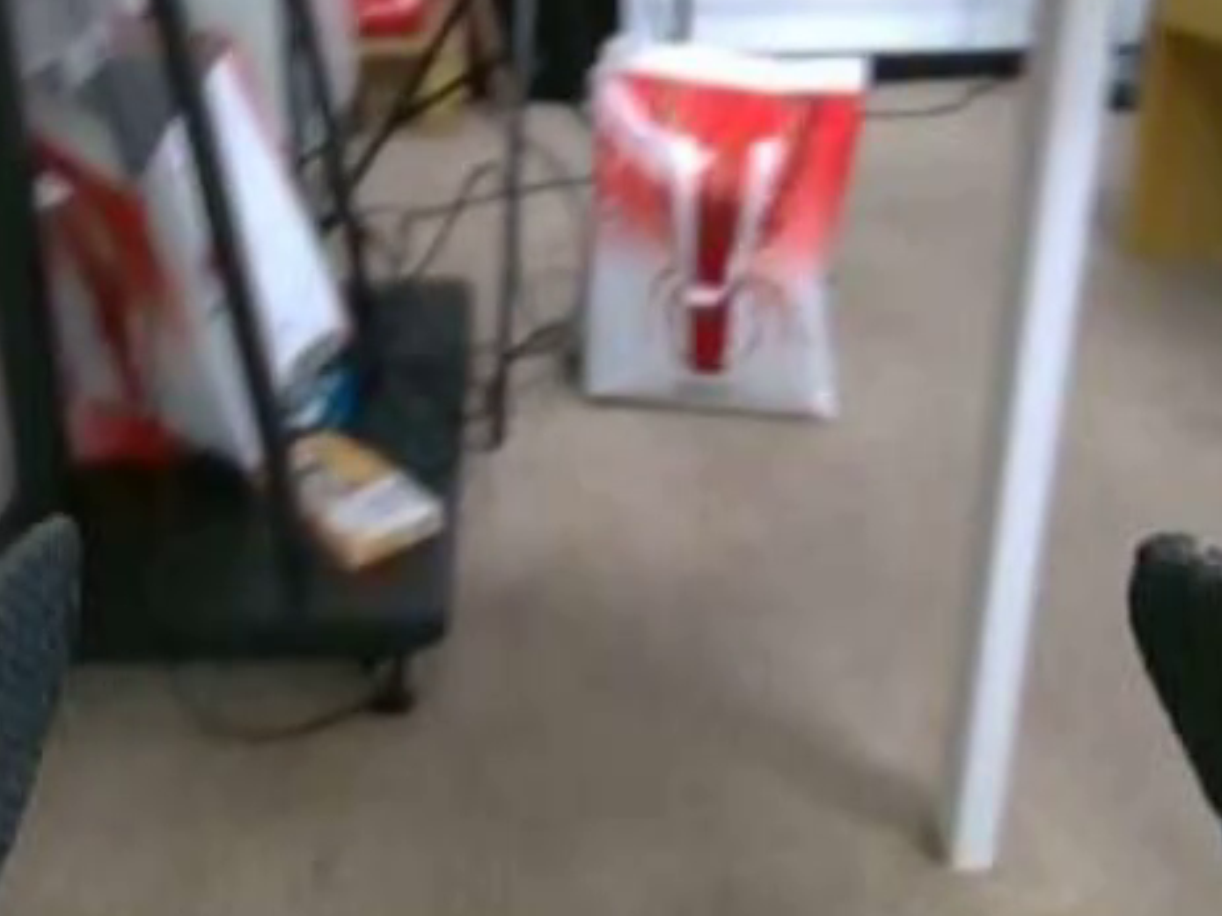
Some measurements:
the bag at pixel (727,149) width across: 0.26 metres
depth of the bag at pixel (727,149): 1.40 metres
